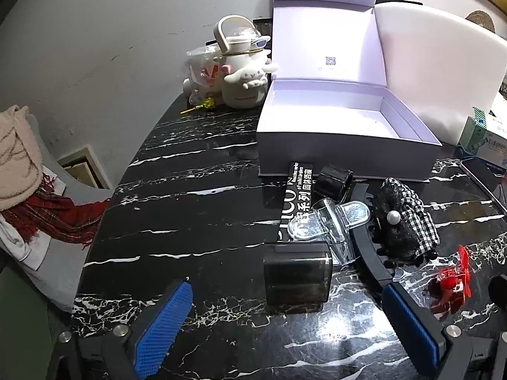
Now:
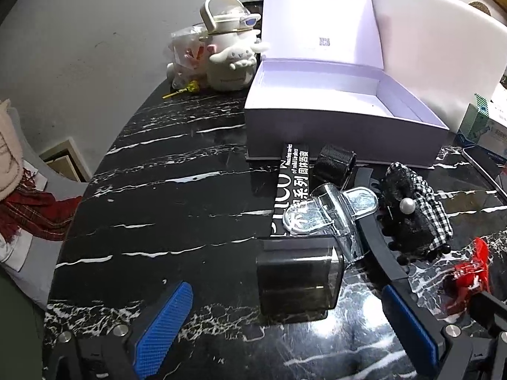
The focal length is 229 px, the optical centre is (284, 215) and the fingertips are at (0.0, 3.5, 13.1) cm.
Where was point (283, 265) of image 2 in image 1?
[285, 265]
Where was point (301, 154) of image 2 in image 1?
[305, 172]
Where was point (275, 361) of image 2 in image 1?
[277, 344]
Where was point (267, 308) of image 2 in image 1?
[272, 301]
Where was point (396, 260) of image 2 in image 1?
[382, 264]
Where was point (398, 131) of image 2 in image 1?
[395, 149]
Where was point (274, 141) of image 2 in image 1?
[283, 159]
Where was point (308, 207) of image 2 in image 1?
[309, 218]
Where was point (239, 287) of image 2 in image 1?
[250, 284]
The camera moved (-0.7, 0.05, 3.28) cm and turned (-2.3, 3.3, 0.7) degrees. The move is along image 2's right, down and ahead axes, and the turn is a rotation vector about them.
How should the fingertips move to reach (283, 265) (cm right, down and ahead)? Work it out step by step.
Match in image 1: (285, 265)
Lens distortion: too large to triangulate
Depth by eye ≈ 10.7 cm
Right of the camera = (x - centre x) × depth / focal length = (283 - 284) × 10.7 / 229 = 0.0 cm
Down from the camera = (y - centre y) × depth / focal length = (265 - 215) × 10.7 / 229 = 2.3 cm
Offset = (right, down, depth) - fingertips = (0.0, 2.3, 10.7) - (0.0, 3.5, 13.1) = (0.0, -1.2, -2.4) cm
Is that point where the fingertips would close? maybe
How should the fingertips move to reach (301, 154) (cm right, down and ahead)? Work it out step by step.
Match in image 1: (305, 172)
Lens distortion: too large to triangulate
Depth by eye ≈ 20.4 cm
Right of the camera ≈ 1.5 cm
Down from the camera ≈ -5.6 cm
Offset = (right, down, depth) - fingertips = (1.5, -5.6, 20.4) - (0.0, 3.5, 13.1) = (1.5, -9.1, 7.3) cm
Is that point where the fingertips would close? no
